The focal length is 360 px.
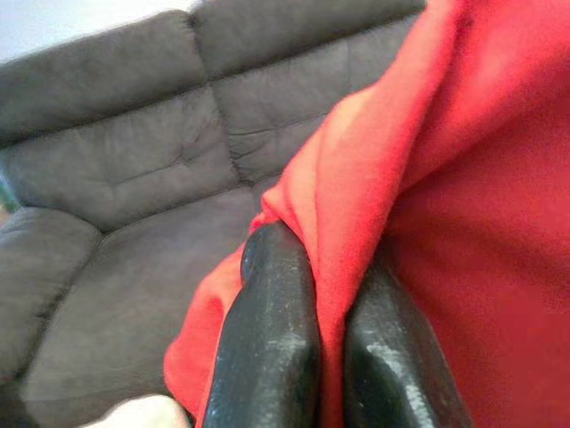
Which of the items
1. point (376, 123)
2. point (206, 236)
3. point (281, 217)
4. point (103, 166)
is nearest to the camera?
point (376, 123)

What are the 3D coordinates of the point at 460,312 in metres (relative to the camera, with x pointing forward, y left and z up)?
(0.084, -0.040, -0.024)

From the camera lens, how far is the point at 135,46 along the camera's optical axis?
96.4cm

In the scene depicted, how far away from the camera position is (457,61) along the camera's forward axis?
63mm

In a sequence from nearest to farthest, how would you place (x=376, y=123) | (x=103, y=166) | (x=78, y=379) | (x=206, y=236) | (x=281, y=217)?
(x=376, y=123) → (x=281, y=217) → (x=78, y=379) → (x=206, y=236) → (x=103, y=166)

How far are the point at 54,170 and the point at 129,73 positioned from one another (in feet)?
1.14

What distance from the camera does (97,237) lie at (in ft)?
3.39

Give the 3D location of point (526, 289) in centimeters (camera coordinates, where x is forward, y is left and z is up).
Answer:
(7.9, -5.3, -1.7)

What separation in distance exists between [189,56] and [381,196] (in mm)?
1069

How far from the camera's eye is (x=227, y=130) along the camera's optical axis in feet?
3.46

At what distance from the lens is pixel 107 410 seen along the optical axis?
0.71 m

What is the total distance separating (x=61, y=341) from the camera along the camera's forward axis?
72.7 centimetres

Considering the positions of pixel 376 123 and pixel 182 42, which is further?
pixel 182 42

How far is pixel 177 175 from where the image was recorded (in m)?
1.04

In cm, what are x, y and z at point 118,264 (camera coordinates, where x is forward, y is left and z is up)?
(87.4, 41.2, -12.7)

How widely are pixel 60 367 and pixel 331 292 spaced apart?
2.719 feet

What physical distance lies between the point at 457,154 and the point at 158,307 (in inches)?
29.58

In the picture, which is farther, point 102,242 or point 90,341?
point 102,242

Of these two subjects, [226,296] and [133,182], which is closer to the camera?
[226,296]

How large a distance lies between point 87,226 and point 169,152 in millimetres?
315

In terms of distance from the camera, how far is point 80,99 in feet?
3.22

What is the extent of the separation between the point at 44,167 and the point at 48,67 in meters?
0.27

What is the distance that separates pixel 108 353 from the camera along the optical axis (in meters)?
0.70
